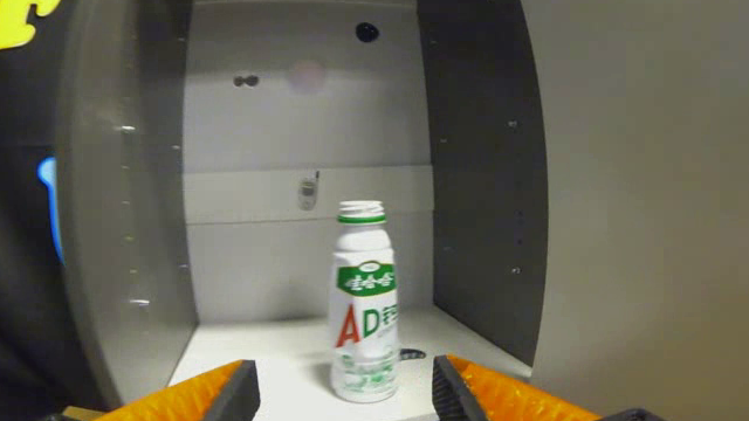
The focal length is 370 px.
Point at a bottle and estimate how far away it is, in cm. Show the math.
Position in the image: (365, 304)
Edge pixels: (328, 302), (399, 301)
Size in pixels = √((399 − 328)² + (302 − 301)²) = 71 px
True size ≈ 5.8 cm
Depth = focal length × true size ÷ size in pixels = 370 × 5.8 ÷ 71 = 30.2 cm
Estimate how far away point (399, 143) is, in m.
0.545
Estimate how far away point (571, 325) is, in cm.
23.4
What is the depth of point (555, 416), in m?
0.080
